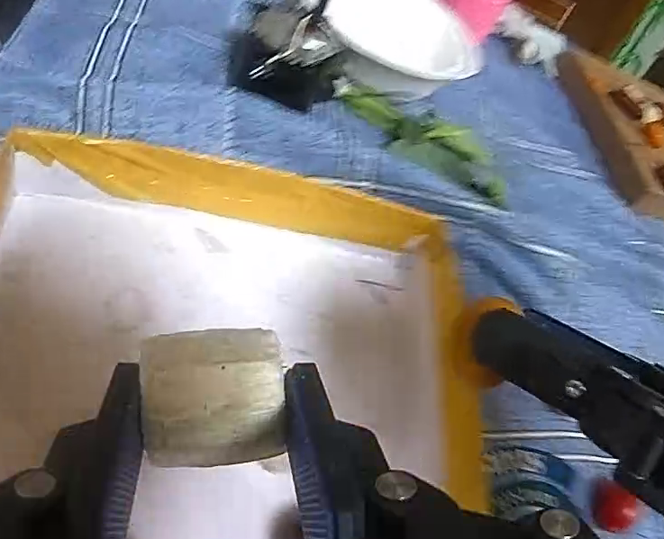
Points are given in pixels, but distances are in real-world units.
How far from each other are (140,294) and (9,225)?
0.240 ft

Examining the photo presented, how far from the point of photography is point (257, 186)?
0.876 feet

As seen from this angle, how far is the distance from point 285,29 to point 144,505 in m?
0.271

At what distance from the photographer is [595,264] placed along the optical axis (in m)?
0.404

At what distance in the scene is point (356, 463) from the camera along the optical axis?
0.090m

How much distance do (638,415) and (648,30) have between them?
125.6cm

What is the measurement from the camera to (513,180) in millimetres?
418

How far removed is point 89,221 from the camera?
252 mm

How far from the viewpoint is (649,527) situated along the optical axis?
0.964 ft

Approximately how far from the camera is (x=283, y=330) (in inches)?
10.49

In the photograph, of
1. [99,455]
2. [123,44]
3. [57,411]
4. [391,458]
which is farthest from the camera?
[123,44]

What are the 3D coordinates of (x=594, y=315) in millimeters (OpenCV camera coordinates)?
(181, 33, 349)

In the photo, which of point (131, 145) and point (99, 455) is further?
point (131, 145)

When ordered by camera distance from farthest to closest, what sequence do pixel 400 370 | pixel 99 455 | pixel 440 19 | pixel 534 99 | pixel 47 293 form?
pixel 534 99
pixel 440 19
pixel 400 370
pixel 47 293
pixel 99 455

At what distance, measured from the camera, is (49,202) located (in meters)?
0.245

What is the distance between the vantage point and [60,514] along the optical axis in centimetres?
7.2

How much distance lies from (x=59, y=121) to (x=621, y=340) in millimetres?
391

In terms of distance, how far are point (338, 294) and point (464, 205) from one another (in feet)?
0.322

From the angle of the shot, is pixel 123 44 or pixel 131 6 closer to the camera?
pixel 123 44

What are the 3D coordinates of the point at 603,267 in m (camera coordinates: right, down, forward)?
(0.219, 0.001, 0.407)

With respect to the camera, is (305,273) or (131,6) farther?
(131,6)

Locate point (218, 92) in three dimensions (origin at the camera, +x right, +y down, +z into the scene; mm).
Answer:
(-63, -102, 302)

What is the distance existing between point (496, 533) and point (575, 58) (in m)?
0.589
